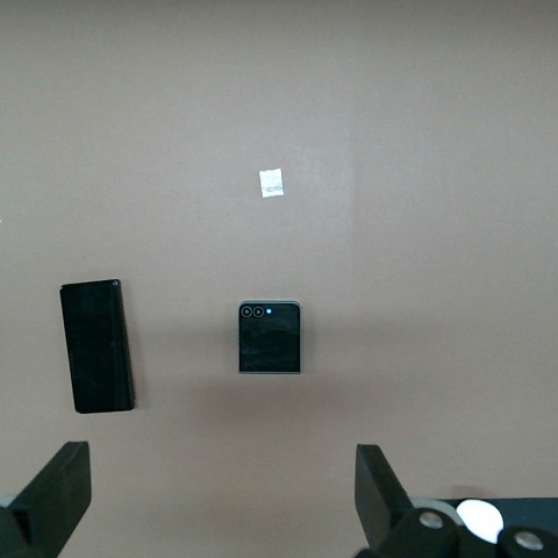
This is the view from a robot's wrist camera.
[request] If the long slim black phone located at <92, 305> and the small near-square black phone located at <267, 322> were packed into a tray keeping their left-to-right order from the photo, which end would the long slim black phone located at <92, 305> go in, right or left?
[reply] Left.
[request] After mirroring the image top-to-bottom, which would appear higher, the small near-square black phone located at <267, 322> or the small white scrap located at <270, 179>?
[reply] The small near-square black phone.
[request] Which edge of the image, left or right, is the gripper closer to than the long slim black phone located at <92, 305> is?
[reply] Right.
